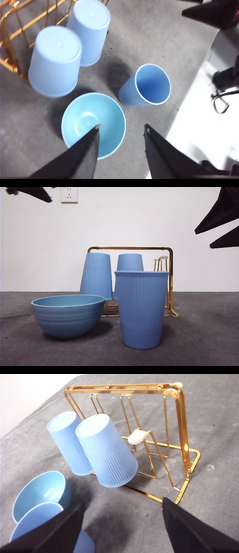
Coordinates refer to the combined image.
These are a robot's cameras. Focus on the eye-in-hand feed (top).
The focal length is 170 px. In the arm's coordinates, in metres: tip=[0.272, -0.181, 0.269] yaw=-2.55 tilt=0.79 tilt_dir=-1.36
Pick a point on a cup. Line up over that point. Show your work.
Cup: pixel (146, 87)
Going straight down, the gripper lands at: (79, 146)
Error right in the picture ≈ 0.137 m
Error up in the picture ≈ 0.130 m
Picture right, in the arm's axes = (cos(yaw), sin(yaw)) = (cos(-2.55), sin(-2.55)) = (-0.830, -0.558)
Picture up, in the arm's axes = (-sin(yaw), cos(yaw)) = (0.558, -0.830)
Move = error right · picture right + error up · picture up = 0.137 · (-0.830, -0.558) + 0.130 · (0.558, -0.830) = (-0.041, -0.184) m
Target = tip + move = (0.272, -0.181) + (-0.041, -0.184) = (0.231, -0.365) m
Distance to move = √((-0.041)² + (-0.184)²) = 0.189 m
Lined up before the move (within 0.02 m)? 0.189 ≥ 0.02, so no
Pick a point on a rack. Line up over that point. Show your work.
Rack: pixel (15, 41)
Going straight down, the gripper lands at: (79, 146)
Error right in the picture ≈ -0.148 m
Error up in the picture ≈ 0.202 m
Picture right, in the arm's axes = (cos(yaw), sin(yaw)) = (cos(-2.55), sin(-2.55)) = (-0.830, -0.558)
Picture up, in the arm's axes = (-sin(yaw), cos(yaw)) = (0.558, -0.830)
Move = error right · picture right + error up · picture up = -0.148 · (-0.830, -0.558) + 0.202 · (0.558, -0.830) = (0.236, -0.085) m
Target = tip + move = (0.272, -0.181) + (0.236, -0.085) = (0.508, -0.266) m
Distance to move = √(0.236² + (-0.085)²) = 0.251 m
Lined up before the move (within 0.02 m)? 0.251 ≥ 0.02, so no
